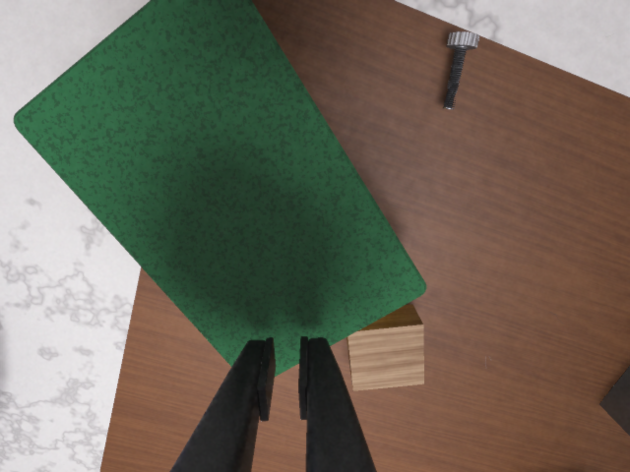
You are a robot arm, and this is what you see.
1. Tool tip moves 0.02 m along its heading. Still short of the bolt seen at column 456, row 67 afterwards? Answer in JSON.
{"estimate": true}
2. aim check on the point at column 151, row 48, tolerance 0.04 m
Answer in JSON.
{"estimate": false}
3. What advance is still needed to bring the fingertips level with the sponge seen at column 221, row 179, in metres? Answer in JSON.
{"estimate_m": 0.012}
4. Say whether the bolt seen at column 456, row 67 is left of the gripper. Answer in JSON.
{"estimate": false}
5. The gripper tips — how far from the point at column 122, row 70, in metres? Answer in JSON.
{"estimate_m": 0.089}
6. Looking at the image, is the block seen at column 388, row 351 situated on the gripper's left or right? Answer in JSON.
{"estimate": "right"}
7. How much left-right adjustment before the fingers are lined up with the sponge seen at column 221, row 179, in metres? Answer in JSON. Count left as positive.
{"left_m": 0.018}
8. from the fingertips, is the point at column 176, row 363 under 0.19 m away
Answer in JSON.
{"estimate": true}
